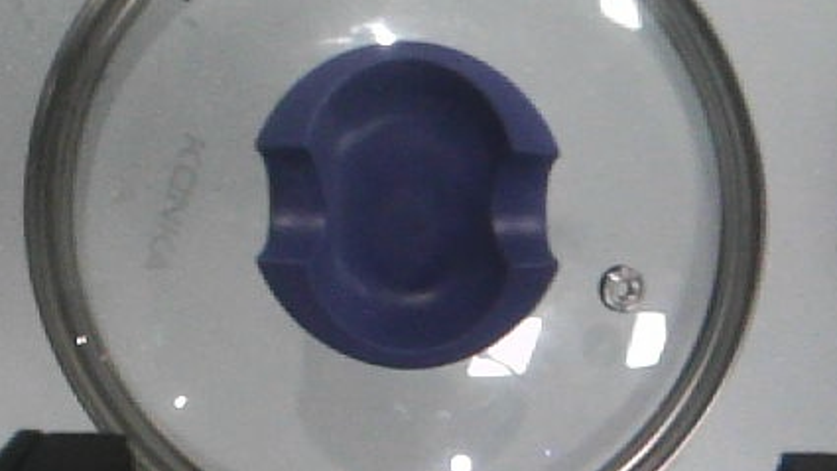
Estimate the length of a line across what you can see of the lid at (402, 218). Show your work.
Real size ≈ 17.7 cm
Edges: (26, 218), (761, 218)
Size in pixels = 761 - 26 = 735 px
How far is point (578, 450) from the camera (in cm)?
24.1
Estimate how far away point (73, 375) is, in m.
0.229
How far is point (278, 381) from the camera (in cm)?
23.7
